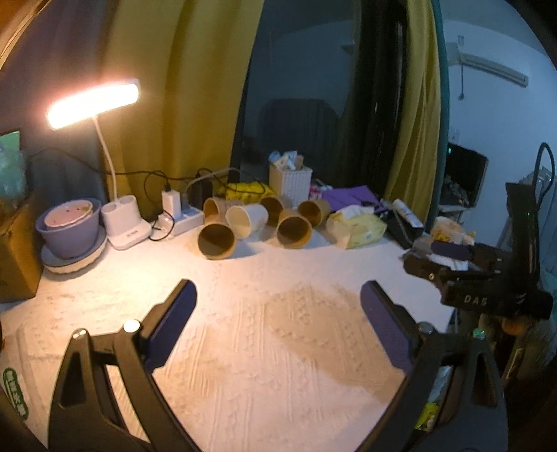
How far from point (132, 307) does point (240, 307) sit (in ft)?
0.544

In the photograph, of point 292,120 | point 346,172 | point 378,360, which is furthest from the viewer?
point 346,172

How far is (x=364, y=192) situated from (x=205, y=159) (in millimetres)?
507

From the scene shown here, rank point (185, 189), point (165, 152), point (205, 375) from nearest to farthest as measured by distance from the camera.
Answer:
1. point (205, 375)
2. point (165, 152)
3. point (185, 189)

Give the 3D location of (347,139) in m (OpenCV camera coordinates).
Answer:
(0.411, -0.500, 1.124)

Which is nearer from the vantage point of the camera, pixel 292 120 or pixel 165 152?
pixel 165 152

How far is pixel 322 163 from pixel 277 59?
576mm

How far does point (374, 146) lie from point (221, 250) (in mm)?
1020

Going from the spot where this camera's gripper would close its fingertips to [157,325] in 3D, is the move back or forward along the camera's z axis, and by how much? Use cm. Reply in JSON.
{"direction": "back", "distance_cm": 5.8}

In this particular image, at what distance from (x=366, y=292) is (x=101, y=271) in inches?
16.15

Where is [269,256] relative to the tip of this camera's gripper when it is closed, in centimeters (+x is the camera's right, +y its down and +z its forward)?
(-1.4, 2.6, 27.8)

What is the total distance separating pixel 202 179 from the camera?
0.478 metres

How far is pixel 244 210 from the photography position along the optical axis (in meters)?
0.421

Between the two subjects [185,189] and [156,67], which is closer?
[156,67]

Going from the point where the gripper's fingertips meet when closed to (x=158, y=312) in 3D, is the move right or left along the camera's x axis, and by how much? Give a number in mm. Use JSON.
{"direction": "left", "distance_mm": 53}

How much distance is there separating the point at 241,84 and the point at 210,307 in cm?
47.0

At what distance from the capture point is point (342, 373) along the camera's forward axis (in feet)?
0.660

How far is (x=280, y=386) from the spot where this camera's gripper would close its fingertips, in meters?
0.153

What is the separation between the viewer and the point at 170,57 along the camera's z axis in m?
0.311

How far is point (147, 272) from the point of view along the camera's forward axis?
31.4 cm

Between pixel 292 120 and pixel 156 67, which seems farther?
pixel 292 120

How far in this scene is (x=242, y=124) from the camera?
0.557m

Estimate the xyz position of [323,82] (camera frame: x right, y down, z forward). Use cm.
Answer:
(21.6, -65.5, 80.8)

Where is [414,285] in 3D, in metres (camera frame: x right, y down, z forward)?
(0.273, 0.121, 0.349)

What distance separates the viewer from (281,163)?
56.7 cm

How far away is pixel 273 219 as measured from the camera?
0.521 m

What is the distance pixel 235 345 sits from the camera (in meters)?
0.229
